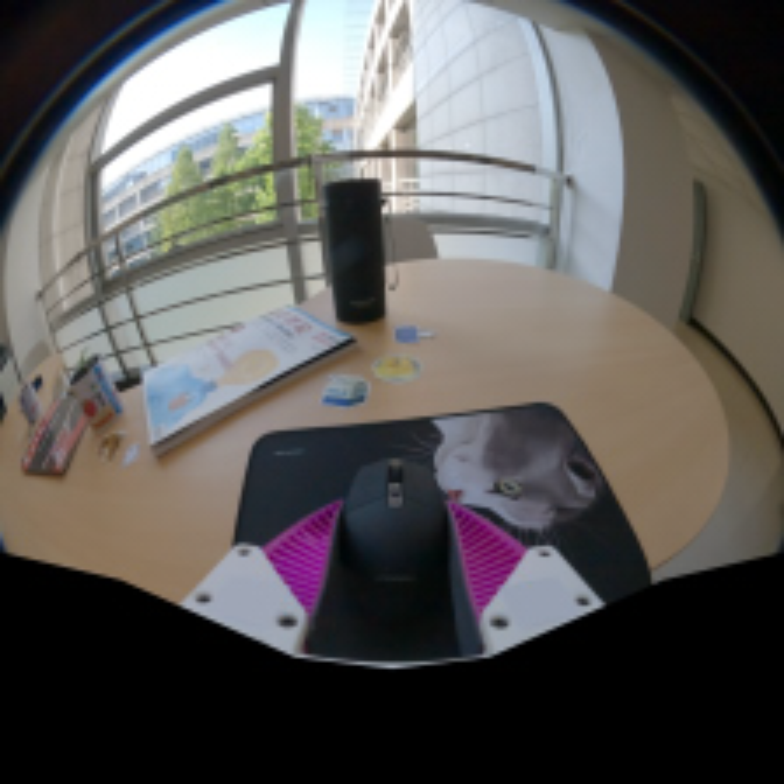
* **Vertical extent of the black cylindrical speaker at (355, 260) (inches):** 8
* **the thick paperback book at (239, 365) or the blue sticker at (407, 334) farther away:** blue sticker
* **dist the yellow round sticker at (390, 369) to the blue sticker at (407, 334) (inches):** 3
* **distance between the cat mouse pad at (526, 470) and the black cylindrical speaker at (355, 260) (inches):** 13
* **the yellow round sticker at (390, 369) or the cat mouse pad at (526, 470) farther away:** yellow round sticker
